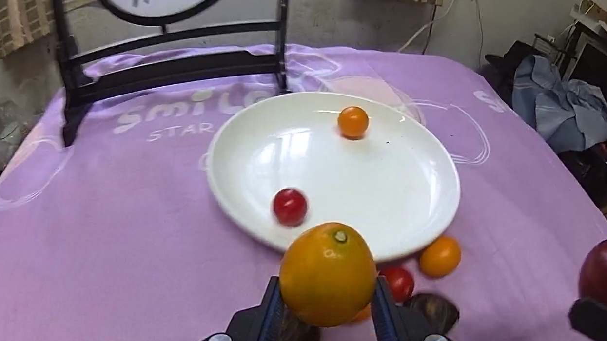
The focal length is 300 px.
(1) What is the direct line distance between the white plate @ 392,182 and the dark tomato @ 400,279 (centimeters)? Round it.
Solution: 13 centimeters
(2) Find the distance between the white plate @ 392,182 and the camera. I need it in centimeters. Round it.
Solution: 32 centimeters
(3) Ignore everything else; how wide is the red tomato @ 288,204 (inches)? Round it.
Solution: 1 inch
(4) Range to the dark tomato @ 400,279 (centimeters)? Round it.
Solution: 22 centimeters
